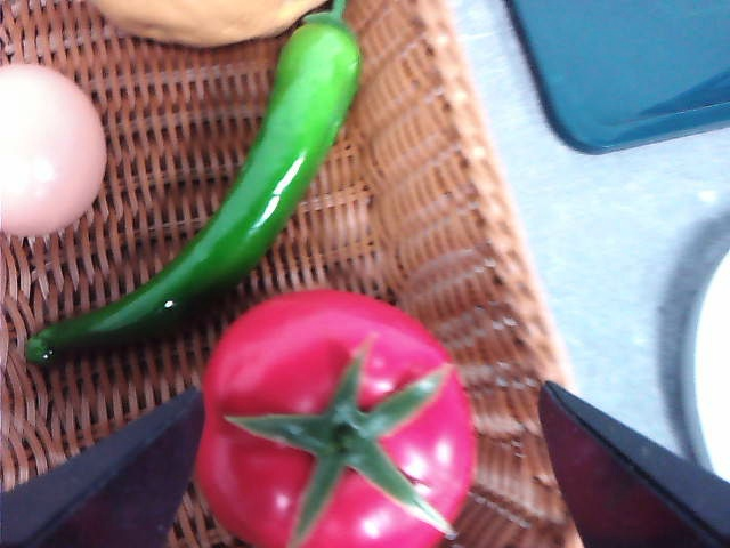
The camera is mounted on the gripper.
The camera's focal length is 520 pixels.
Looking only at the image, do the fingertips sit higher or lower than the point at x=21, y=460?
Higher
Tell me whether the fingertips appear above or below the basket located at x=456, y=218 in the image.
Below
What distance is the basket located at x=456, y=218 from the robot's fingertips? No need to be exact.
8 centimetres
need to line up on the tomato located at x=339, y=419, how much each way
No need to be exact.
Left: 1 centimetre, down: 1 centimetre
